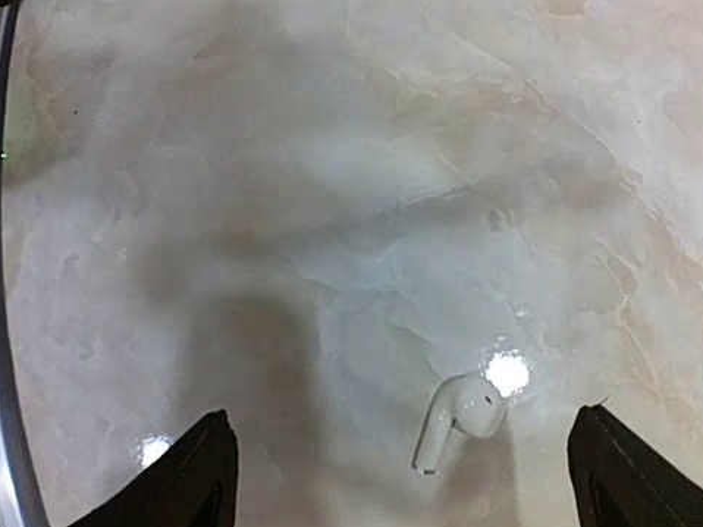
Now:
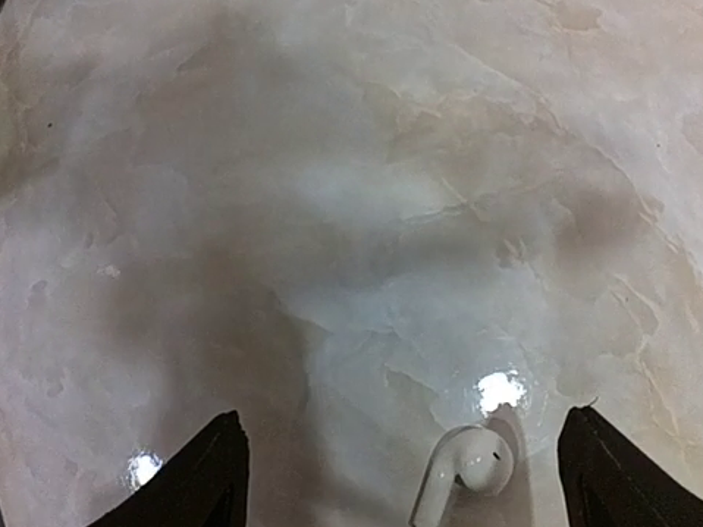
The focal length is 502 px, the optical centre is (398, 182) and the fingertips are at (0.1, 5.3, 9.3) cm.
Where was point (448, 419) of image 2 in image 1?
[445, 369]
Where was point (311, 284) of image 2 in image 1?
[320, 249]
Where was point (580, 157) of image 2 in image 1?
[565, 133]
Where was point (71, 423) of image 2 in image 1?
[101, 384]
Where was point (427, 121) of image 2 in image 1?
[424, 101]
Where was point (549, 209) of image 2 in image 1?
[536, 180]
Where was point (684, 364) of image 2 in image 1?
[663, 322]
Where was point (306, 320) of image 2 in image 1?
[315, 282]
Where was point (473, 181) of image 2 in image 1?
[466, 155]
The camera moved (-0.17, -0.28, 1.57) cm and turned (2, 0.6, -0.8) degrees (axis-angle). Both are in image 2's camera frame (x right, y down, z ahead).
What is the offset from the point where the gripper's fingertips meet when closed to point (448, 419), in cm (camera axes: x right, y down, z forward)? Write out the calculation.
Match in image 1: (445, 369)
Lens distortion: too large to triangulate
Depth ≈ 11.9 cm
Right of the camera ≈ 1.3 cm
Down from the camera ≈ 6.1 cm
From the fingertips = (right, down, depth) − fingertips = (1.3, 6.1, 11.9) − (0.1, 5.3, 9.3) = (1.2, 0.8, 2.6) cm
Would the fingertips close on that exact spot? no
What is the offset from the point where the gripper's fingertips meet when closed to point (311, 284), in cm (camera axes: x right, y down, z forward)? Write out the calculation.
Match in image 1: (320, 249)
Lens distortion: too large to triangulate
Depth ≈ 13.2 cm
Right of the camera = (x − centre x) × depth / focal length = (311 − 398) × 13.2 / 502 = -2.3 cm
Down from the camera = (y − centre y) × depth / focal length = (284 − 182) × 13.2 / 502 = 2.7 cm
From the fingertips = (right, down, depth) − fingertips = (-2.3, 2.7, 13.2) − (0.1, 5.3, 9.3) = (-2.4, -2.6, 3.9) cm
Would the fingertips close on that exact spot? no
